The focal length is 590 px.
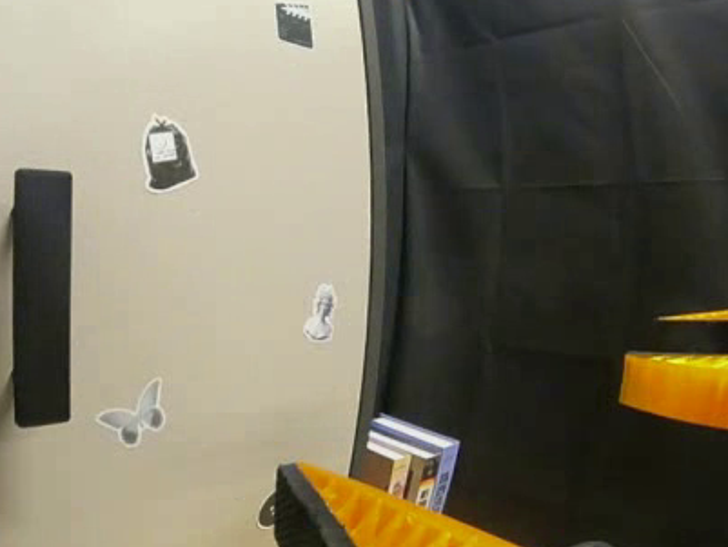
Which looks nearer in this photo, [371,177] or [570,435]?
[371,177]

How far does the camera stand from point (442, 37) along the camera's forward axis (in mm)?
1573

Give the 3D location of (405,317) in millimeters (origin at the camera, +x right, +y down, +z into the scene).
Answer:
(123, 138, 1655)

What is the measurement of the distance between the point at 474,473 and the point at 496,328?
42.6 cm

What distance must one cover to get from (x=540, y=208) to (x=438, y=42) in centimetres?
62.7

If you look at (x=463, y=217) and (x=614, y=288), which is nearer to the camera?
(x=614, y=288)

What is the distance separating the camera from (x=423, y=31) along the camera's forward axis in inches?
63.62

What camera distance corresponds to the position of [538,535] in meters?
1.28

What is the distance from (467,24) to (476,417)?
1.17m

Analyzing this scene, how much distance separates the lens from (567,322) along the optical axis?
4.362ft

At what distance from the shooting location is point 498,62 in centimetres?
145.6

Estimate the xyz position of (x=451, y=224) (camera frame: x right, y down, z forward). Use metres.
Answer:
(0.240, -0.140, 1.568)

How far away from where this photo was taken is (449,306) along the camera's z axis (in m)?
1.57

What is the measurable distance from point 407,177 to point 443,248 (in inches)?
10.39

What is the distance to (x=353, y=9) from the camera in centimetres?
50.8

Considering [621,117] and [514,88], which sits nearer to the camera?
[621,117]

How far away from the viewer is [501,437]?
1.42 m
